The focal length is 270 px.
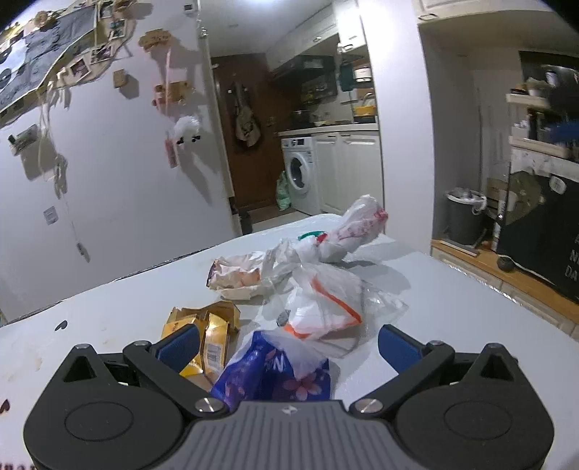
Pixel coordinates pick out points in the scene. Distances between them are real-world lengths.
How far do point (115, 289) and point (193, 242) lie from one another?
1.951 feet

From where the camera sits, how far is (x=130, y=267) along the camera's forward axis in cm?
87.3

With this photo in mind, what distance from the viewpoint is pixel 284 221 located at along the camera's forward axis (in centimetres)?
277.0

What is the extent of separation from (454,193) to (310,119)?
6.477 feet

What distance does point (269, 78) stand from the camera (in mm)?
2629

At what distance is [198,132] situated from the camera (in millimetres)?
764

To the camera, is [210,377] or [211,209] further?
[211,209]

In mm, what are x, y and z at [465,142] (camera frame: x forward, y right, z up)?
(1211, 1030, 708)

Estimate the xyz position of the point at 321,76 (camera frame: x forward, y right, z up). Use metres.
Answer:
(2.369, 0.349, 2.016)

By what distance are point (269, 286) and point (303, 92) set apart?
324.3 cm

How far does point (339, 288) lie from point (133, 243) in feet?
2.826

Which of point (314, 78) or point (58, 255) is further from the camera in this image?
point (314, 78)

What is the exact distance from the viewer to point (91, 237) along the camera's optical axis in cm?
76.8

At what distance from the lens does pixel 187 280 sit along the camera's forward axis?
367mm

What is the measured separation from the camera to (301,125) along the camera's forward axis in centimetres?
261.4

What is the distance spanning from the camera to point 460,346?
192 millimetres

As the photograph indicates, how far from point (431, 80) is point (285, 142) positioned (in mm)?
1882

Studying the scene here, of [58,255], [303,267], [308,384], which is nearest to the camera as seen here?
[308,384]

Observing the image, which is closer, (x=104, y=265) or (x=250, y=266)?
(x=250, y=266)

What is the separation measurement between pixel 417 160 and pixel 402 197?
28.2cm

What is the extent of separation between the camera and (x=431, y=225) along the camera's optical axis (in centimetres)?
138.7

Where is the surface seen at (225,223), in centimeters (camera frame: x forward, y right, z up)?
(98.0, -23.7, 15.2)

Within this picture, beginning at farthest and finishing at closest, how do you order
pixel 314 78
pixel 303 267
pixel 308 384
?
pixel 314 78 → pixel 303 267 → pixel 308 384
